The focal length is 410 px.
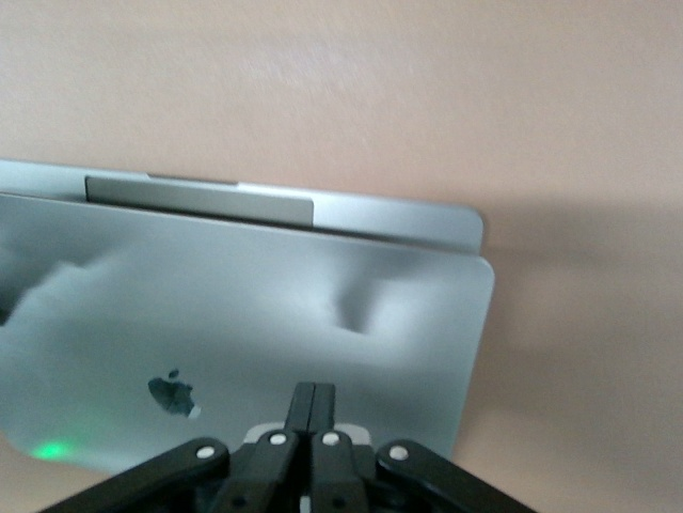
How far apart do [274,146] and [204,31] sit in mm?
67

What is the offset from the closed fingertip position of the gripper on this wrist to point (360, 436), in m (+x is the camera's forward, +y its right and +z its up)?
(-0.025, 0.016, 0.000)

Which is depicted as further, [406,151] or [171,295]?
[171,295]

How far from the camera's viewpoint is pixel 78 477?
30.2cm

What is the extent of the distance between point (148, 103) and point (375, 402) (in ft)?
0.669

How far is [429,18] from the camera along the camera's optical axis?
18.8cm

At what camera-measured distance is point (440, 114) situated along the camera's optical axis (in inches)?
7.76

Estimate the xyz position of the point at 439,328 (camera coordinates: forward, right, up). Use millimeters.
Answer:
(204, 47, -35)

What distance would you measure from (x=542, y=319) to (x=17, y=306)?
0.303 metres

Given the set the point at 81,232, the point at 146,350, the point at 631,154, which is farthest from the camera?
the point at 146,350

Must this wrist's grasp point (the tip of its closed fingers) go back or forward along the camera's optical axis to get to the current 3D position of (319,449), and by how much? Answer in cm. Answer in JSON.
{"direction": "back", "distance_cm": 5.2}

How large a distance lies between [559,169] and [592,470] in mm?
168

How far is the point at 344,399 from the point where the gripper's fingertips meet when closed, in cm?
6.6

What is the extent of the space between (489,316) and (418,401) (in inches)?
2.29

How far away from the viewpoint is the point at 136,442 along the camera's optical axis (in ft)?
0.885

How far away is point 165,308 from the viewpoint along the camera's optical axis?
0.748 ft

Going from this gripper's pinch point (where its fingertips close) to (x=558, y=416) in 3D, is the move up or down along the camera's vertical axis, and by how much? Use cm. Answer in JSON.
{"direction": "down", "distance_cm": 2.6}

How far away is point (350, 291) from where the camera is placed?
0.205 m

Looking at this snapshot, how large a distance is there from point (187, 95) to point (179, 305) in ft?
0.369

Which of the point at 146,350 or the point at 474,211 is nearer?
the point at 474,211

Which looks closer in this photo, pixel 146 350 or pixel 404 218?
pixel 404 218

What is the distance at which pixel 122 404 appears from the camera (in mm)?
260

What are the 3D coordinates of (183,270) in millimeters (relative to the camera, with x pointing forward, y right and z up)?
(218, -85, -7)

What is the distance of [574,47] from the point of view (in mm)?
180

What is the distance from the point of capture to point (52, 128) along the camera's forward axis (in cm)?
23.8

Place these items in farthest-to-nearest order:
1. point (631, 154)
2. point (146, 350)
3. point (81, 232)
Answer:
1. point (146, 350)
2. point (81, 232)
3. point (631, 154)

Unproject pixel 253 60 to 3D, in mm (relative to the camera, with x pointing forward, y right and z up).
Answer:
(207, -46, 100)
